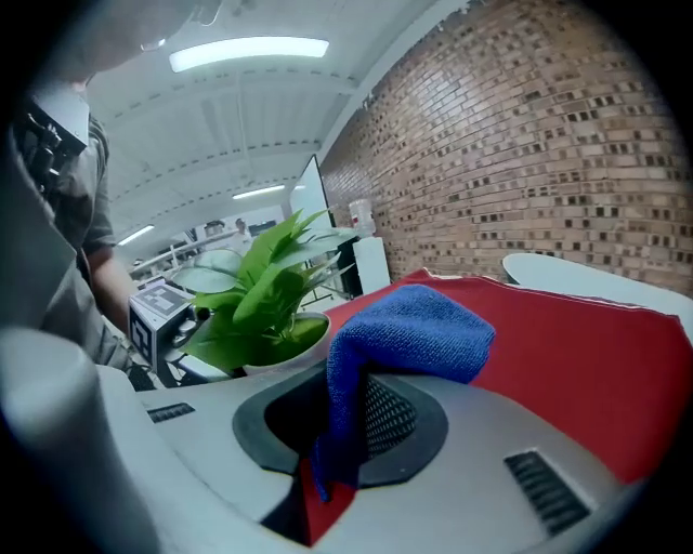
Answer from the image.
Can you see whether point [345, 189] or point [363, 327] is farther from the camera? Reply in plain English. -> In this photo, of point [345, 189] and point [363, 327], the more distant one is point [345, 189].
I'd like to know the distance between point [345, 189] and point [363, 327]. Reply in plain English. -> Point [363, 327] lies at a distance from point [345, 189] of about 3.04 meters.
please estimate depth for point [368, 281]
Reply in plain English. -> Point [368, 281] has a depth from the camera of 2.27 meters.
Depth estimate for point [225, 152], please. Reply in plain English. -> The distance between the lens and point [225, 152] is 2.39 meters.
what is distance of point [216, 153] to the camera
Reply in plain English. -> The photo places point [216, 153] at a depth of 2.28 meters.
